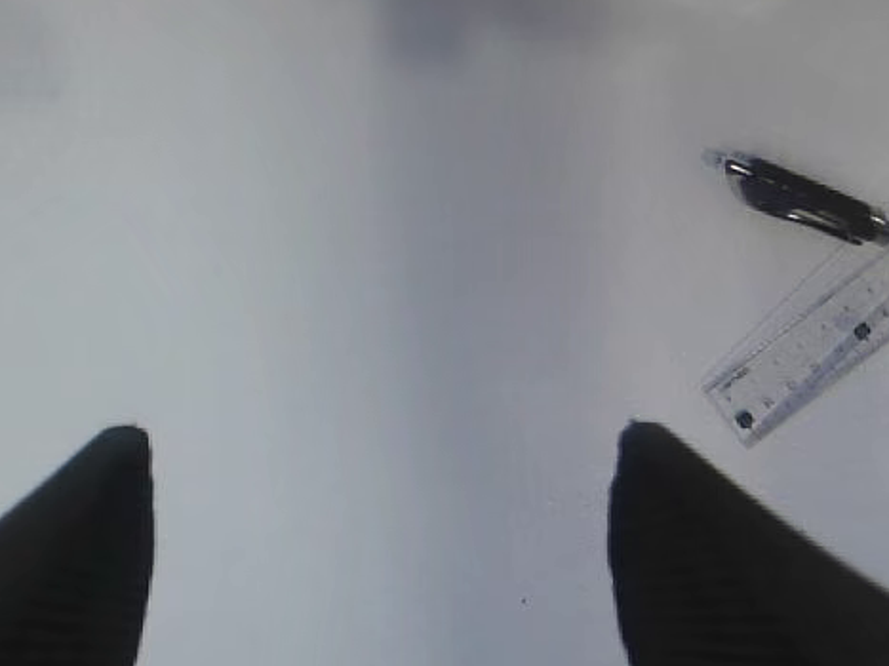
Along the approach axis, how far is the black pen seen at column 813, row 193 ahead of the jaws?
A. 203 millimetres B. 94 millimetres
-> A.
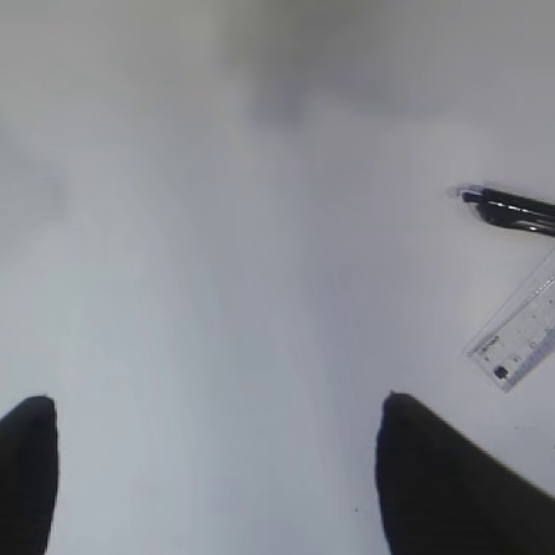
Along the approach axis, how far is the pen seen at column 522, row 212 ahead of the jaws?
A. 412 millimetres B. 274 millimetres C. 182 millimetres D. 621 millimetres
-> C.
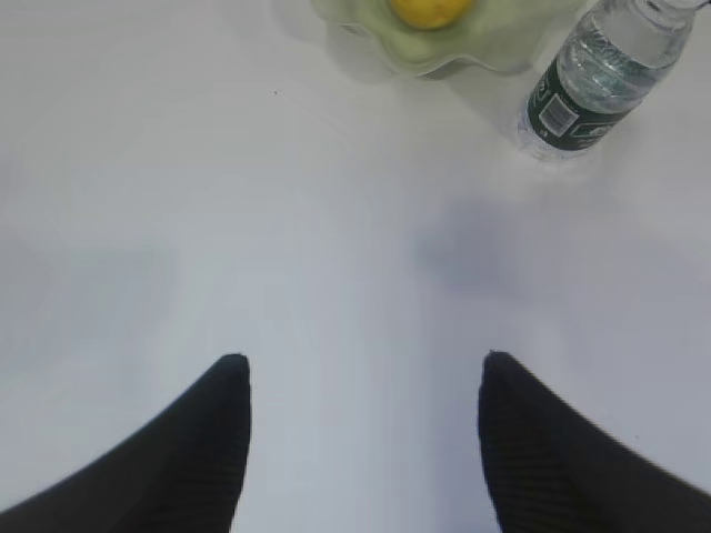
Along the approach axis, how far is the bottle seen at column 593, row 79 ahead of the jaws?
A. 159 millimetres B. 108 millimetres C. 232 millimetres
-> C.
